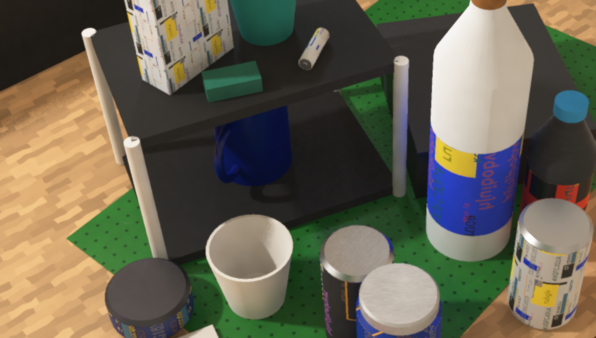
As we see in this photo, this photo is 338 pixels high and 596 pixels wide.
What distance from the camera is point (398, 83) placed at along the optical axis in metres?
0.97

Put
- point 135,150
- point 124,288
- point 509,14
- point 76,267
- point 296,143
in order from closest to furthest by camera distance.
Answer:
point 509,14 → point 135,150 → point 124,288 → point 76,267 → point 296,143

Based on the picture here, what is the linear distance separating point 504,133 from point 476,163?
4.1 cm

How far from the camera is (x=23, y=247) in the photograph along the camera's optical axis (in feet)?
3.52

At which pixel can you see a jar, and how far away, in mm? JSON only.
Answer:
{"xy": [398, 303], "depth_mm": 810}

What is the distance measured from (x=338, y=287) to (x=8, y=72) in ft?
2.21

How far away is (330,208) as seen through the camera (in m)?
1.07

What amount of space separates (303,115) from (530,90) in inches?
10.39

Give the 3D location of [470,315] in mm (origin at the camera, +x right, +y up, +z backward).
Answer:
(169, -144, -972)

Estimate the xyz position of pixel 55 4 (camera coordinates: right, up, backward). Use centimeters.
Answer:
(-32.5, 21.9, -132.6)

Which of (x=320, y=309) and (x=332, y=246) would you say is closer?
(x=332, y=246)

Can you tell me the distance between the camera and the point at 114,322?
969mm

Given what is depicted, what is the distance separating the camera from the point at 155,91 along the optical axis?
3.124ft

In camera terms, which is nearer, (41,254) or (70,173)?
(41,254)

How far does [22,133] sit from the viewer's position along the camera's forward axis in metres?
1.20

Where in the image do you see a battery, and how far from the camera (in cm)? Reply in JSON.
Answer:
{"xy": [313, 48], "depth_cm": 96.1}

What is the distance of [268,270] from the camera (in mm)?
1015

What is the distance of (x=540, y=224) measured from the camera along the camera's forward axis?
89.0 centimetres

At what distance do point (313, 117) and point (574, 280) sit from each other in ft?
1.27
